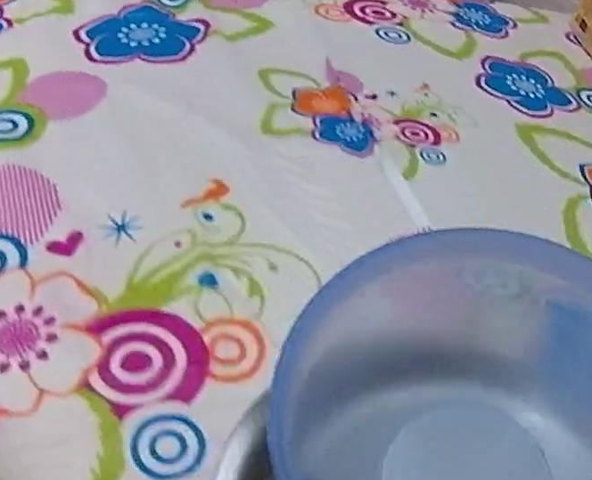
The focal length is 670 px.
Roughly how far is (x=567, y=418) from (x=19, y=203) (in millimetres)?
265

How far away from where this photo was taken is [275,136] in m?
0.370

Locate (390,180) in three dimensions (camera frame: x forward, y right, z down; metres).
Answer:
(0.357, 0.050, -0.032)

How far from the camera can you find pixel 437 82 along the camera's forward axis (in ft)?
1.471

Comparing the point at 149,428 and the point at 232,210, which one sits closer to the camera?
the point at 149,428

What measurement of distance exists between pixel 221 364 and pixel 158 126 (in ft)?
0.525

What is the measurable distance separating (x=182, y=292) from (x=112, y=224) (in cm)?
5.3

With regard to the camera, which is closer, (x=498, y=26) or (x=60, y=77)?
(x=60, y=77)

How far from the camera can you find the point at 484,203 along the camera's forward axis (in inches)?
14.08

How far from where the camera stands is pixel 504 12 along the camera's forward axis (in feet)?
1.897

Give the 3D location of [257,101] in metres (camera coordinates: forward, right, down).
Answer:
(0.393, -0.025, -0.082)

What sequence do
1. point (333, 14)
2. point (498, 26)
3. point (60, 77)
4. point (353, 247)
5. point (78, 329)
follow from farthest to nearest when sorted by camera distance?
point (498, 26) > point (333, 14) > point (60, 77) > point (353, 247) > point (78, 329)

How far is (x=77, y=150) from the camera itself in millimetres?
339

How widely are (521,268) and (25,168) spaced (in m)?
0.267

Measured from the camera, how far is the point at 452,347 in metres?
0.148

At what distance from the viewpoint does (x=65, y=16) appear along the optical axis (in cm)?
44.1

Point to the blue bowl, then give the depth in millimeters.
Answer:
(497, 385), 149 millimeters

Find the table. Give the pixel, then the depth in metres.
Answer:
(318, 187), 0.343 metres

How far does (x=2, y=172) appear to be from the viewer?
0.319 meters
